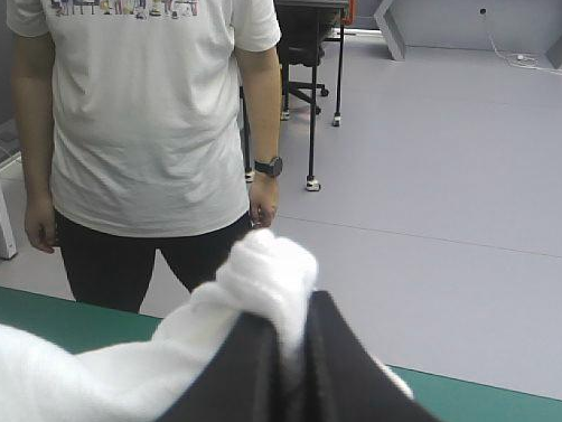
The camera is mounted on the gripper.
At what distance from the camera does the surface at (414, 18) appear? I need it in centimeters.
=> Roughly 433.2 cm.
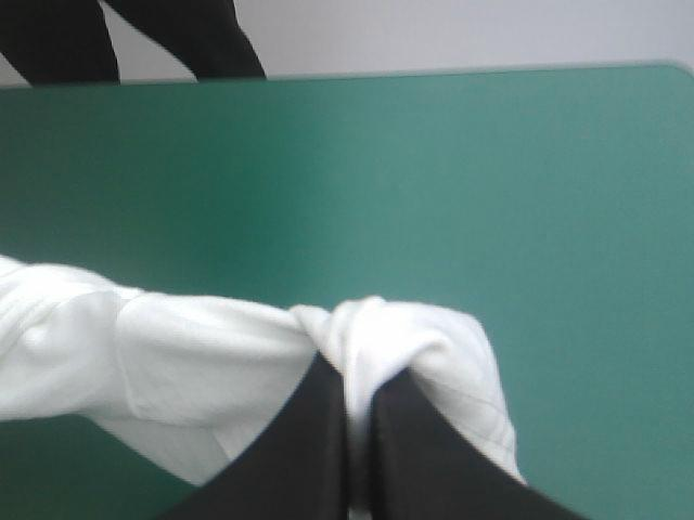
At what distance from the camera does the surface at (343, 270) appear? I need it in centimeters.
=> Roughly 54.9 cm.
